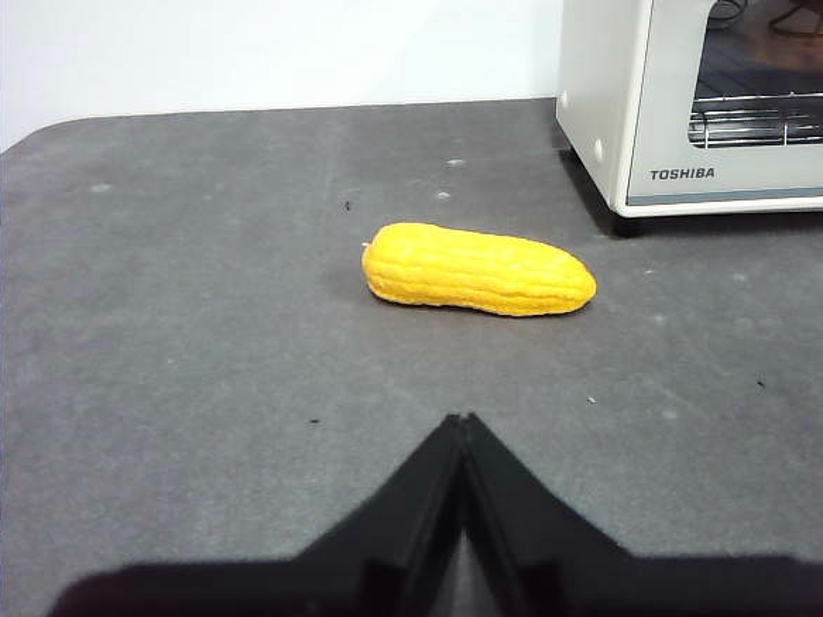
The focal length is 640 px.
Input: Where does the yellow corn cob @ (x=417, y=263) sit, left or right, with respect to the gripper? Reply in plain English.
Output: Pretty sure it's left.
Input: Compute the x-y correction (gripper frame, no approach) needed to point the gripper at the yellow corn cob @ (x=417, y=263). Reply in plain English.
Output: Go 3 centimeters to the left and 3 centimeters down.
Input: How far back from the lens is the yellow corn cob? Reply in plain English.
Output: 36 centimeters or so.
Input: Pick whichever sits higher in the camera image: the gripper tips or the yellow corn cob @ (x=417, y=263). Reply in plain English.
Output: The yellow corn cob @ (x=417, y=263) is higher in the camera image.
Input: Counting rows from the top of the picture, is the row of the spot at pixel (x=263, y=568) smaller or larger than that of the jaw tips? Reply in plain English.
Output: The row number is larger for the spot at pixel (x=263, y=568).
